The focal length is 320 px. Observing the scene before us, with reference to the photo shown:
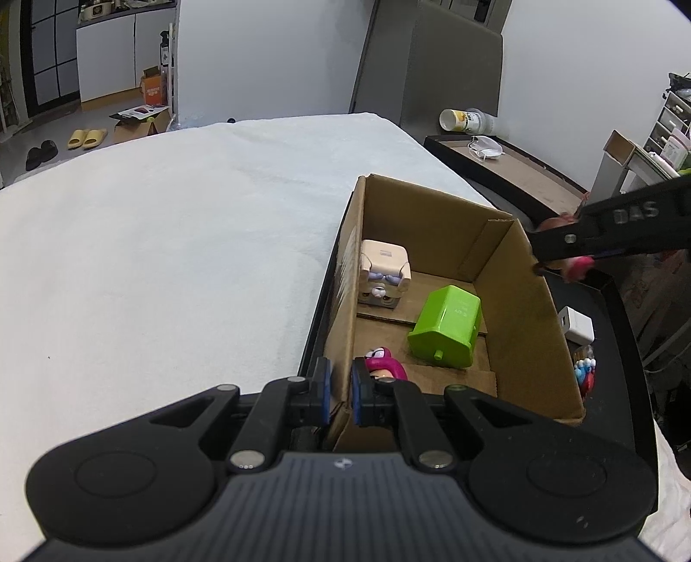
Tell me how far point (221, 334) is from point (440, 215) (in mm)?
223

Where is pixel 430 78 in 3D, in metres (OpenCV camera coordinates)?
(0.238, -0.564, 0.704)

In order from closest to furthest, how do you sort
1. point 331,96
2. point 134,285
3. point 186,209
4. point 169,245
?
point 134,285 → point 169,245 → point 186,209 → point 331,96

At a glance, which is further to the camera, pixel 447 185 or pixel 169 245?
pixel 447 185

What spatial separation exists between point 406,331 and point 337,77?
5.362 ft

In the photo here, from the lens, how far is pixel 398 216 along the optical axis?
288 mm

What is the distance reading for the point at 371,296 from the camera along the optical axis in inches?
10.87

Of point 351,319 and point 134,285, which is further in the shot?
point 134,285

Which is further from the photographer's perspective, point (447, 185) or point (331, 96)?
point (331, 96)

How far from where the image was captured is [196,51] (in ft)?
3.330

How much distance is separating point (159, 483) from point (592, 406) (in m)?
0.399

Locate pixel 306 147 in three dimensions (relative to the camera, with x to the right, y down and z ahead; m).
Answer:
(-0.060, -0.241, 0.507)

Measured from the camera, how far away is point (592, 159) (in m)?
0.647

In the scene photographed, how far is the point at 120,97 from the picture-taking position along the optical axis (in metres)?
1.705

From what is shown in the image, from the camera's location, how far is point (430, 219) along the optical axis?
0.288 metres

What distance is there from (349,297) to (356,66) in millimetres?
1726

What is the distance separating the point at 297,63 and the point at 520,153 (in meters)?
1.132

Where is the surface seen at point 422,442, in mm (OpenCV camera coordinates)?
(18, 35, 65)

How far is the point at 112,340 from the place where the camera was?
0.747 ft

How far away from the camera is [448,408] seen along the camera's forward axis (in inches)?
3.46

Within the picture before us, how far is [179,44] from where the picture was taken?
3.108 ft

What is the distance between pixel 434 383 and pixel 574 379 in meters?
0.115

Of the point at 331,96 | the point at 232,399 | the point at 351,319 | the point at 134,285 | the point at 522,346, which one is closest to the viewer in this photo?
the point at 232,399
